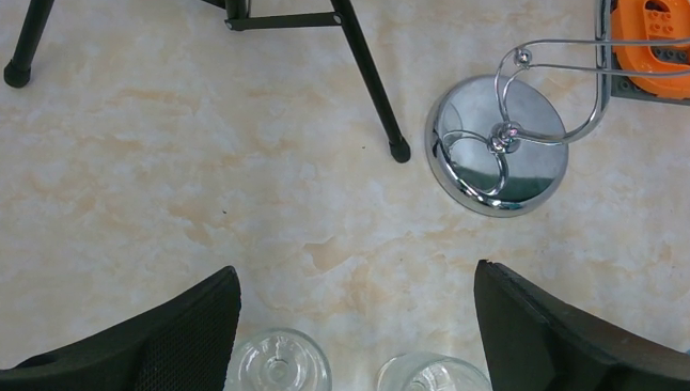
How far back from the lens is the spot at (105, 288)? Roughly is fine.

386 mm

Can you tell how far the spot at (163, 144) is from the camera? Roughly is fine.

426 mm

Tell me how far it is between the spot at (105, 288) and the spot at (367, 299). Roughly is fine.

222 mm

Find the real distance, not the image one, between the spot at (163, 144) and the spot at (613, 284). Roughly is fine.

451 mm

What is the depth value of the spot at (295, 359)? Roughly is fine.

387 mm

Estimate the distance between the camera and the spot at (349, 232). Roughly is fine.

424 mm

Tell me how far into the scene the spot at (51, 203) sits, measured from the camera. Roughly is fine.

400 mm

Along the viewing direction, how far away is the spot at (367, 299)? Roughly is fine.

409 mm

